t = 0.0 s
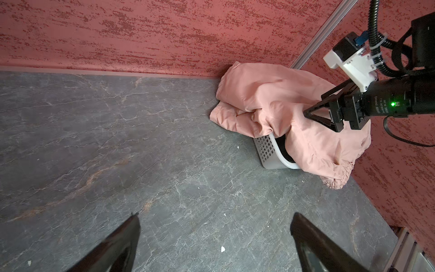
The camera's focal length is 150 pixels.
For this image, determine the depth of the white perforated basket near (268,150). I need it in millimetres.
About 413mm.
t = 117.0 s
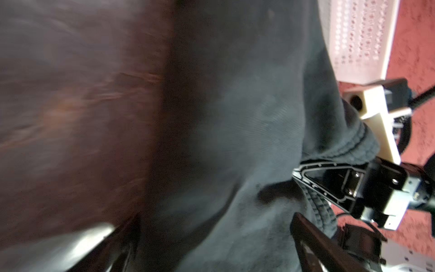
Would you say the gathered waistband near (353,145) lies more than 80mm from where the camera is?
Yes.
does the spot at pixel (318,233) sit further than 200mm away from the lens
No.
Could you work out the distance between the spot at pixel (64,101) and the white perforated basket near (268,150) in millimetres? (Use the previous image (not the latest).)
About 499mm.
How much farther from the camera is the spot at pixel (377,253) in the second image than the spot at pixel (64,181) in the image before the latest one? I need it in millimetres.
81mm.
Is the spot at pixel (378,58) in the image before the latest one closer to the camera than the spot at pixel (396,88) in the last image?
No.
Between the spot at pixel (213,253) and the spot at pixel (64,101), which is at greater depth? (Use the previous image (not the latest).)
The spot at pixel (64,101).
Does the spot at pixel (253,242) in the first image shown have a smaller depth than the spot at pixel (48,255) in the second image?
No.
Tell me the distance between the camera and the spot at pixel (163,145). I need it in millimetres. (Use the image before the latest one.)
About 374mm.
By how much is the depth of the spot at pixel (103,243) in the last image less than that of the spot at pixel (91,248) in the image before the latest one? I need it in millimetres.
169mm.
